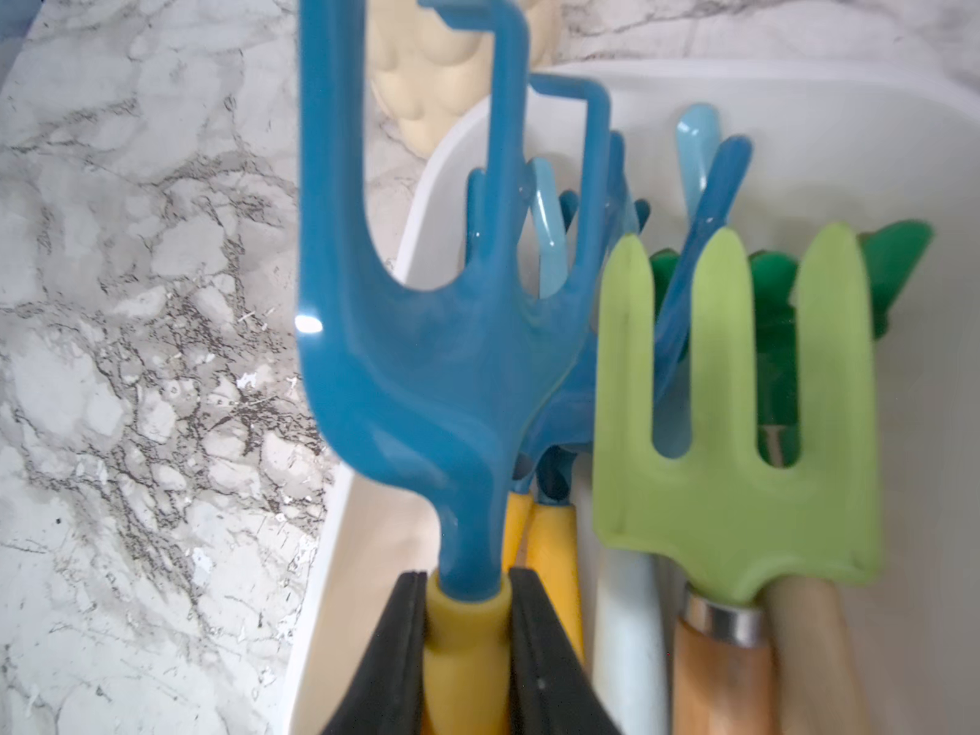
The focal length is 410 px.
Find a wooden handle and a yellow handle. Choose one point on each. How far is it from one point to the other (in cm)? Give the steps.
Wooden handle: at (822, 697), depth: about 10.1 cm
Yellow handle: at (467, 629), depth: about 7.2 cm
Gap across the image: about 9.4 cm
Depth gap = 10.1 - 7.2 = 2.9 cm
Distance = sqrt(gap across the image^2 + depth gap^2) = sqrt(9.4^2 + 2.9^2) = 9.8 cm
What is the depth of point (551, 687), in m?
0.062
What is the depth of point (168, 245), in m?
0.255
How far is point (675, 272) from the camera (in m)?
0.133
